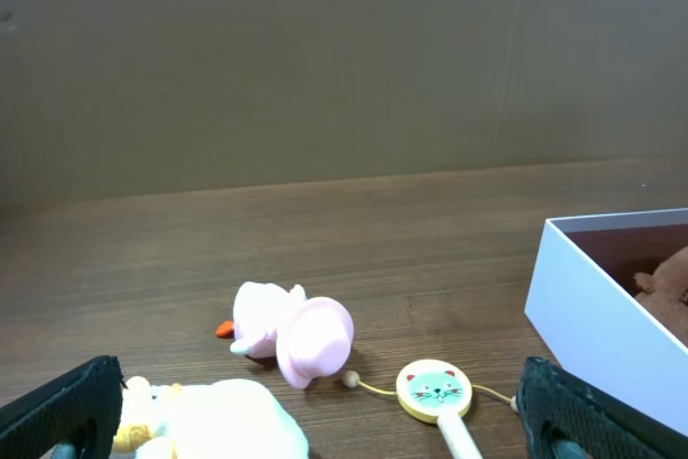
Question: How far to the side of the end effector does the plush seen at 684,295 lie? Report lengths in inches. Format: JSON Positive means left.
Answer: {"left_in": -9.4}

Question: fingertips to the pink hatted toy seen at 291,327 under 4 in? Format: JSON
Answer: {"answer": false}

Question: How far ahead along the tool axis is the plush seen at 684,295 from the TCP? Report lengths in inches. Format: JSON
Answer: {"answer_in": 6.1}

